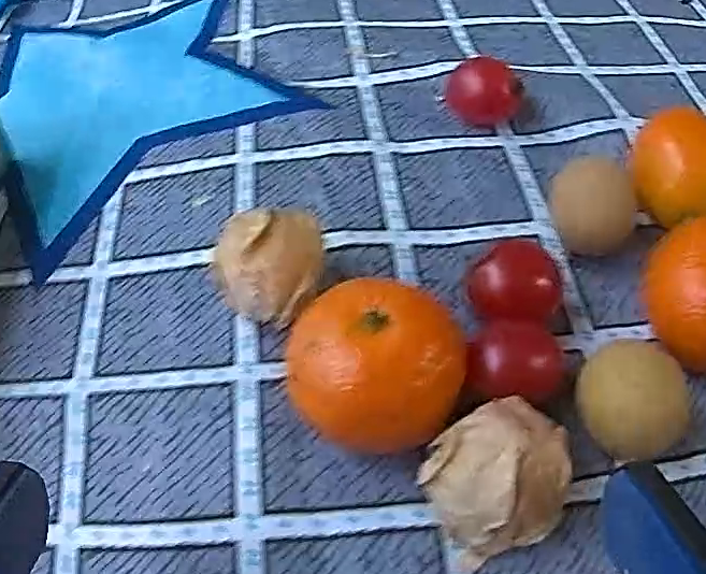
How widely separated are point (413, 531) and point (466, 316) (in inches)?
2.24

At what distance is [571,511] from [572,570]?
0.046ft

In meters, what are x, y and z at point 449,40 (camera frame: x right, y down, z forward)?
(0.039, -0.097, 0.246)

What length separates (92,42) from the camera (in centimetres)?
25.8

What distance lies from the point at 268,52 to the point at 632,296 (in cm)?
16.2

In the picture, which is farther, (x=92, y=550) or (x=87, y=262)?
(x=87, y=262)

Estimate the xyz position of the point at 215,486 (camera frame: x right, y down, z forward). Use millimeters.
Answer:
(-30, 44, 139)

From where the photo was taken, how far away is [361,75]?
0.233 meters

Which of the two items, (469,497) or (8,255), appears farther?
(8,255)

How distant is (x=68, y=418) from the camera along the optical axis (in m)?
0.150

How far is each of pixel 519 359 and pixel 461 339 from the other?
13mm

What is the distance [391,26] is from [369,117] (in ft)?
0.198

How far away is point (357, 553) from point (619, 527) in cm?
5.5

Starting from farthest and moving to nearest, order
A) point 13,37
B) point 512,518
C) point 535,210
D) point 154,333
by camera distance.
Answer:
point 13,37, point 535,210, point 154,333, point 512,518

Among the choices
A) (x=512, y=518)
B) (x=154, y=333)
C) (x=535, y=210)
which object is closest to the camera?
(x=512, y=518)

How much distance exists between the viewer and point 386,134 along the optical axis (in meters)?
0.212

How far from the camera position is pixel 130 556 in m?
0.130

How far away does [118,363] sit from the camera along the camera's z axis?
6.30 inches

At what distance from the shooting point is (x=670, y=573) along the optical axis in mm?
82

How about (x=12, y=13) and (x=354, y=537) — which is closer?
(x=354, y=537)

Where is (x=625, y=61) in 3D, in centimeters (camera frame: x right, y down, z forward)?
(10.9, -8.9, 23.7)

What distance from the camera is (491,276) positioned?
15.3cm

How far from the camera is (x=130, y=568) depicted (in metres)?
0.128
